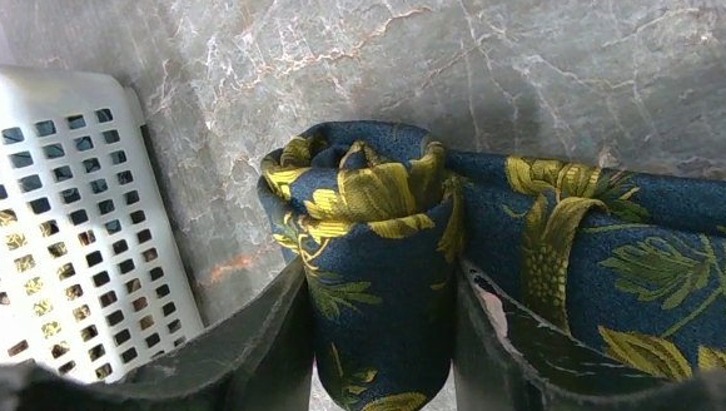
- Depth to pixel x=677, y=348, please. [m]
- 0.099 meters
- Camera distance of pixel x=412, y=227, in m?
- 0.114 meters
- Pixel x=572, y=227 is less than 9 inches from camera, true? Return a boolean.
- True
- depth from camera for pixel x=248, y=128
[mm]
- 216 millimeters
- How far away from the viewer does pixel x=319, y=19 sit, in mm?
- 164 millimeters
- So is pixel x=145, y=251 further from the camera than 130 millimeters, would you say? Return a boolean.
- True
